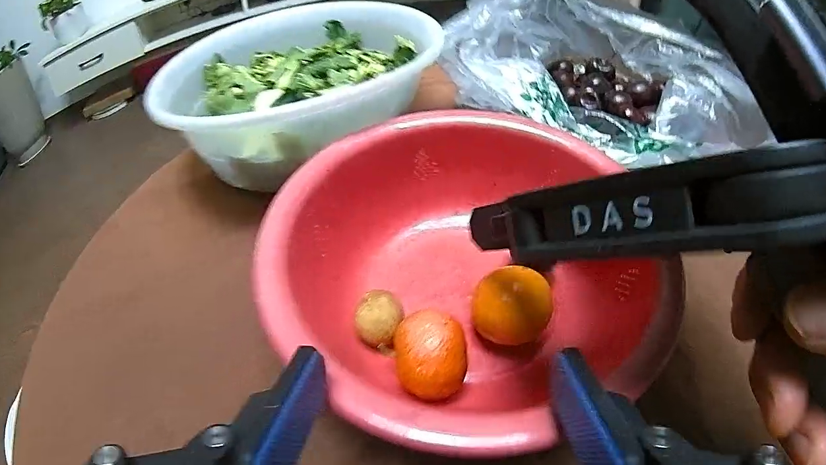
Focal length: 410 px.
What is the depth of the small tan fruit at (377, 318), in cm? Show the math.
Actual span ~ 3.1 cm
Edges: (366, 344), (389, 292)
Span in the image = sqrt((389 - 366)**2 + (344 - 292)**2) = 57 px
Depth = focal length * actual span / span in the image = 410 * 3.1 / 57 = 22.3 cm
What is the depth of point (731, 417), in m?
0.190
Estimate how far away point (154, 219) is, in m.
0.295
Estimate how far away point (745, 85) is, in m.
0.277
